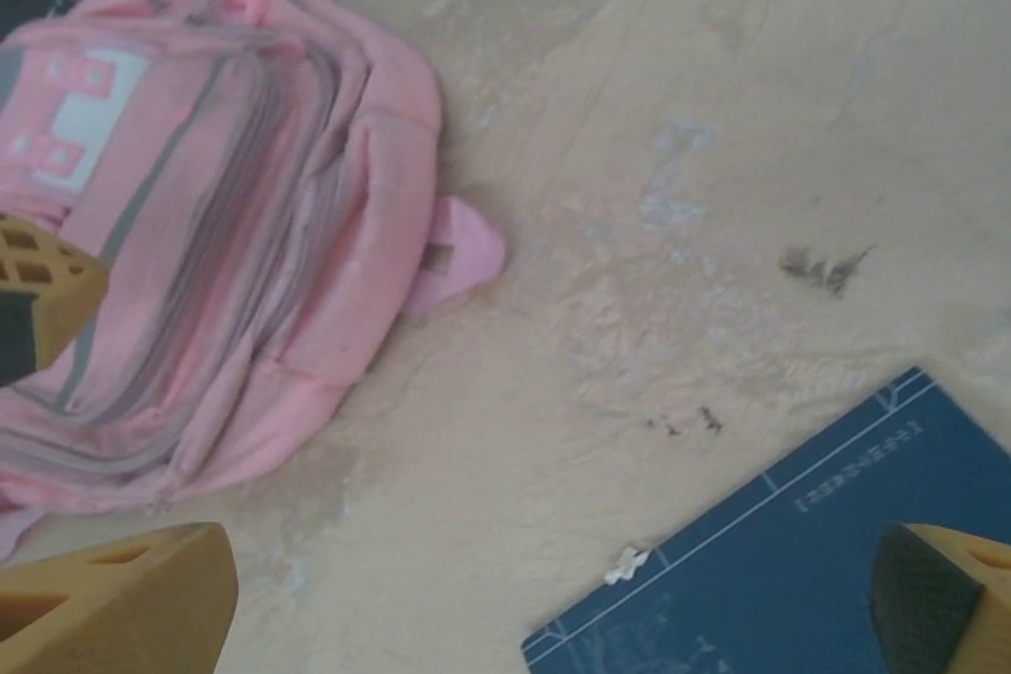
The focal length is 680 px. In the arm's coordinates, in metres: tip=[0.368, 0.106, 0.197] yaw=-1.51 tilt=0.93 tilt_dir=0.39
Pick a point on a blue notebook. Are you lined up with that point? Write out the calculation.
Blue notebook: pixel (813, 609)
Spot straight below the gripper: (751, 578)
Offset right in the picture ≈ 0.019 m
Offset up in the picture ≈ -0.010 m
Picture right, in the arm's axes = (cos(yaw), sin(yaw)) = (cos(-1.51), sin(-1.51)) = (0.061, -0.998)
Picture up, in the arm's axes = (-sin(yaw), cos(yaw)) = (0.998, 0.061)
Move = offset right × picture right + offset up × picture up = 0.019 × (0.061, -0.998) + (-0.010) × (0.998, 0.061) = (-0.009, -0.020) m
Goal = tip + move = (0.368, 0.106) + (-0.009, -0.020) = (0.359, 0.086) m
Length of the move = √((-0.009)² + (-0.020)²) = 0.022 m
Lined up (within 0.02 m)? 0.022 ≥ 0.02, so no
